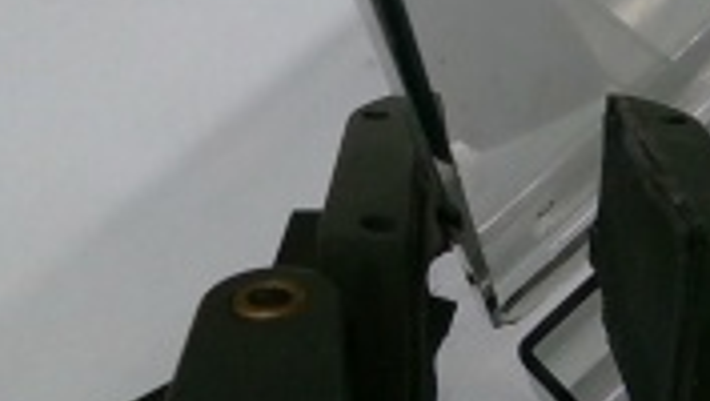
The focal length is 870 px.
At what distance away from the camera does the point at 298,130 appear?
0.202m

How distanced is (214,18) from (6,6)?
0.185ft

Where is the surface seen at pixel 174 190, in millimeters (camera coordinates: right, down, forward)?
(-40, -3, 203)

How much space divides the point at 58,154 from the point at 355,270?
152mm

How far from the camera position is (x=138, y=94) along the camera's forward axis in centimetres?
21.4

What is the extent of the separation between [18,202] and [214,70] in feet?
0.177

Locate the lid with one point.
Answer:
[451, 114]

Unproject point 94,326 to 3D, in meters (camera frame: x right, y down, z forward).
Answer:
(-0.055, 0.027, 0.196)

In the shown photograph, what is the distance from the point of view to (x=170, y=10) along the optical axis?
22.0 centimetres

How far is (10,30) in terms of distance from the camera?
0.228m

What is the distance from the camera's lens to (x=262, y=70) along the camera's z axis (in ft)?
0.686

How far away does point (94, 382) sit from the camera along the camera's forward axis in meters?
0.192

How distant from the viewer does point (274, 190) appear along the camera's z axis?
198 millimetres

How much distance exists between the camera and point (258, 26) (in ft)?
0.701
